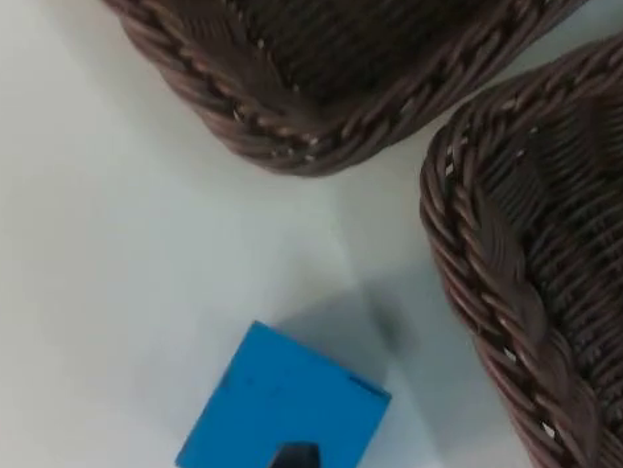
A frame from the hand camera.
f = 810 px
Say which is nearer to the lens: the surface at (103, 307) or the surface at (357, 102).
surface at (357, 102)
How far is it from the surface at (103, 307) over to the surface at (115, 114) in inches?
2.9
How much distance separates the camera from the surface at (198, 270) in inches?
11.7
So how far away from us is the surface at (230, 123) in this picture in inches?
9.2
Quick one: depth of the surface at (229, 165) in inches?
12.0
